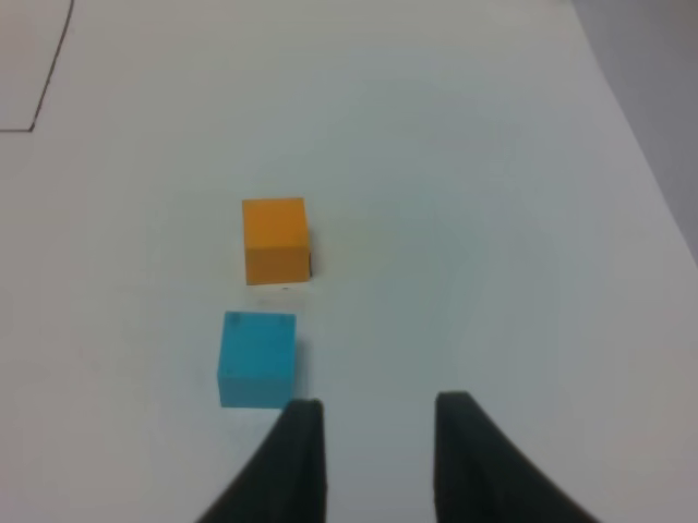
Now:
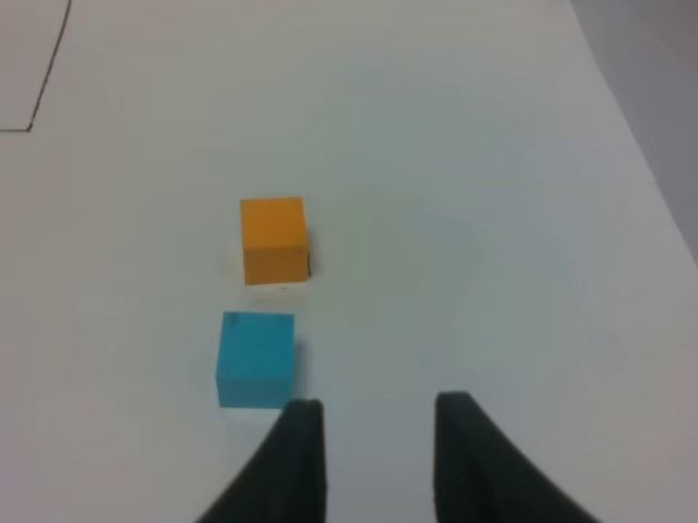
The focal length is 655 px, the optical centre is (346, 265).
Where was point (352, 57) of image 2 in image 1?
[354, 57]
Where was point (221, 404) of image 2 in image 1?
[223, 405]
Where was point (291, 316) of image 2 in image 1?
[293, 316]
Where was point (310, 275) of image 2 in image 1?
[311, 275]
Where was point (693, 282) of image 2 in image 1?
[695, 283]
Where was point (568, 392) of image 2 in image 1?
[571, 393]
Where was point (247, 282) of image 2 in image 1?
[248, 283]
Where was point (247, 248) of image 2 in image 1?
[248, 249]
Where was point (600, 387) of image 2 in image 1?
[602, 388]
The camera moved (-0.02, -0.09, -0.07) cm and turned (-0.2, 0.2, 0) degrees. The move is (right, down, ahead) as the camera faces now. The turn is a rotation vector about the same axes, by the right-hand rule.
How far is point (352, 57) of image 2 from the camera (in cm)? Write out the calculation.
Same point in image 1: (354, 57)
Lens distortion: small
With the camera's turn undone = (354, 57) rotated by (0.2, -0.2, 0) degrees = (352, 54)
Shift in y = 54 − 57 = -3 px, too small to triangulate
Depth ≈ 59.4 cm
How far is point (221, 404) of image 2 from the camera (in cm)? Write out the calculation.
Same point in image 1: (223, 405)
Lens distortion: small
With the camera's turn undone = (223, 405) rotated by (0.2, -0.2, 0) degrees = (221, 403)
Shift in y = 403 − 404 = -1 px, too small to triangulate
Depth ≈ 37.1 cm
